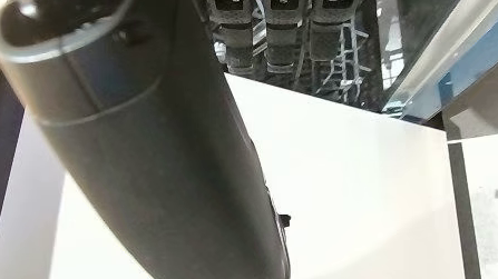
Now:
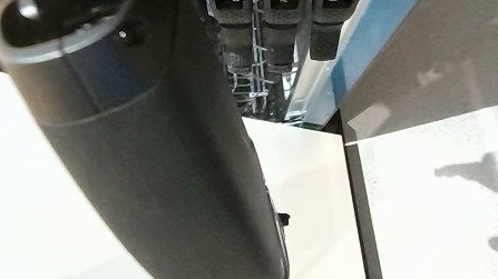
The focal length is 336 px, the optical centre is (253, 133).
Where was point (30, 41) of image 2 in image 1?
on the gripper
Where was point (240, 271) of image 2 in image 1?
on the gripper
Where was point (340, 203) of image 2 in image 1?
[439, 207]
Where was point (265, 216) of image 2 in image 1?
on the gripper
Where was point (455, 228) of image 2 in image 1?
out of view
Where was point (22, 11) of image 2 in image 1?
on the gripper
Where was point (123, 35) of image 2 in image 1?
on the gripper
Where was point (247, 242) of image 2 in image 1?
on the gripper
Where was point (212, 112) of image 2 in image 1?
on the gripper
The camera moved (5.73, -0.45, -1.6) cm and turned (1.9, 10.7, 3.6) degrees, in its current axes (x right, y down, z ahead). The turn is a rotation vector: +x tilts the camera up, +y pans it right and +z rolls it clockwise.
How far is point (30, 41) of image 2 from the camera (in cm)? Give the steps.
In image 1: it moves with the camera, so can't triangulate
Depth by eye ≈ 4.8 cm
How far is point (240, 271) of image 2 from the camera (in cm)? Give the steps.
In image 1: it moves with the camera, so can't triangulate
Depth by eye ≈ 8.3 cm
